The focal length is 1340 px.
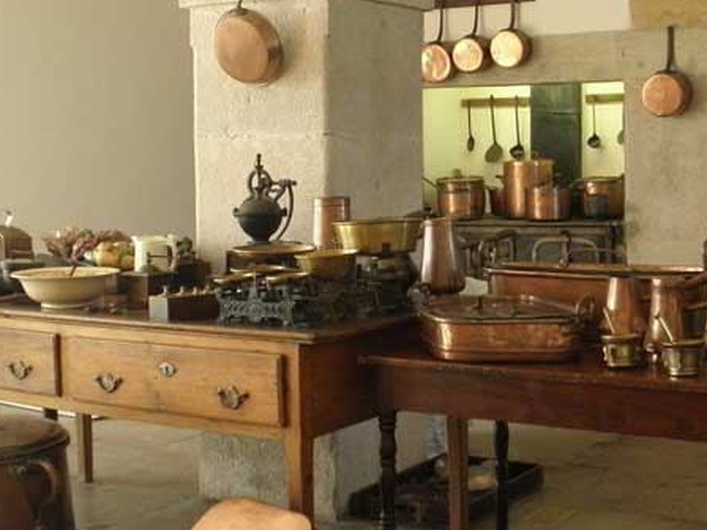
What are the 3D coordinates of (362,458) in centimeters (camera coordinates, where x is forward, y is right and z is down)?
(518, 3, 75)

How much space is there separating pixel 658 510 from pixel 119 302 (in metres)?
2.22

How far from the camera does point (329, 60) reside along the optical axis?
493 cm

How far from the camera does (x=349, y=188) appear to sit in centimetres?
505

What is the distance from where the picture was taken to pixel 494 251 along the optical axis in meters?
7.44

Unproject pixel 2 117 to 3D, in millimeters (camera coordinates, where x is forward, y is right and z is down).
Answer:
(9730, -2518, -1057)

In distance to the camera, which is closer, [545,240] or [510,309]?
[510,309]

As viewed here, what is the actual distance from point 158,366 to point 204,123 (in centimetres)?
157

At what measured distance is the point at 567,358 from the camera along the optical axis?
3552mm

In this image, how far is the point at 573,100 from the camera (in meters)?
10.7

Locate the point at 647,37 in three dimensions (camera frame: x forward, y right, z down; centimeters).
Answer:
(959, 211, -163)

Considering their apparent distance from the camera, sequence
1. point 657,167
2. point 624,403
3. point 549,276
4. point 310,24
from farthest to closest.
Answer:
point 657,167 > point 310,24 > point 549,276 > point 624,403

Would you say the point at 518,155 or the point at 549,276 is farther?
the point at 518,155

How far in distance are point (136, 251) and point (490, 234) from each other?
5475mm

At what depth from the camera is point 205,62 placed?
17.2 ft

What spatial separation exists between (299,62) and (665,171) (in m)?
5.22

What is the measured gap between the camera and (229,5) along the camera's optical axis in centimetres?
512

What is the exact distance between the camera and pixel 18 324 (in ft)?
14.2

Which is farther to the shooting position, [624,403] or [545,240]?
[545,240]

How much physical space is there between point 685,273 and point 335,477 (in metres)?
1.71

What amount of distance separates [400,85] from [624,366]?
2.20 metres

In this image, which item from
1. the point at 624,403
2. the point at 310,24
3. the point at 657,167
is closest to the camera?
the point at 624,403

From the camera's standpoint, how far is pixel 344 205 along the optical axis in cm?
459
